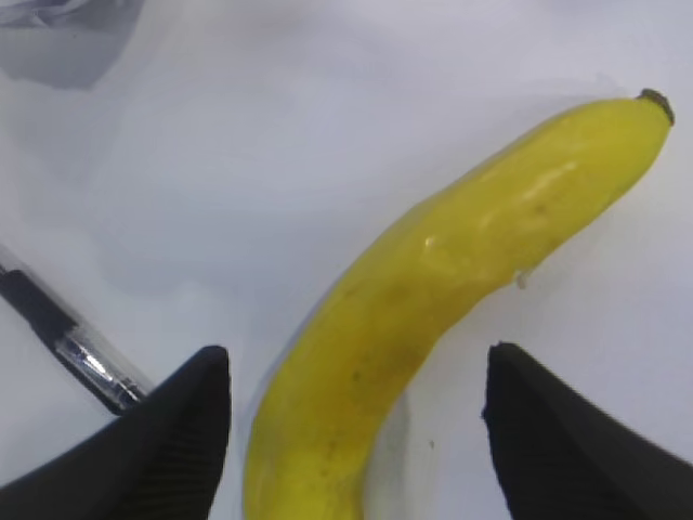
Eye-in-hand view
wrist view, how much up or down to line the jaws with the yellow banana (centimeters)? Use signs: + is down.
-2.1

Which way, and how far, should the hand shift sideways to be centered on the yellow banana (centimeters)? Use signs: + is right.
+2.8

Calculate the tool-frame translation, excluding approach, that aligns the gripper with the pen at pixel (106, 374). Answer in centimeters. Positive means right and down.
-8.3, +3.3

